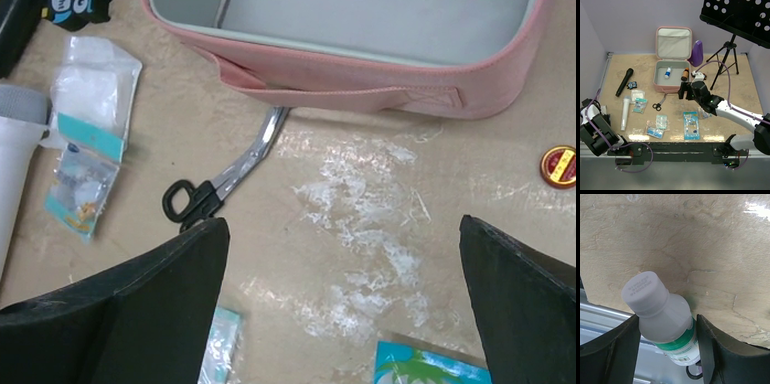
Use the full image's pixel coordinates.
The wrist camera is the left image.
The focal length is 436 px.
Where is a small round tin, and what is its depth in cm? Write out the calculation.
Pixel: (563, 167)
Edges: (563, 146), (563, 188)
Size in the image = 188 - 146 = 42 px
Real size: about 2.5 cm
Depth = focal length * real size / size in the image = 436 * 2.5 / 42 = 26.0 cm
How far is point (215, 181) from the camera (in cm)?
34.2
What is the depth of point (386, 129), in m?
0.30
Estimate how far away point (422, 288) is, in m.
0.28
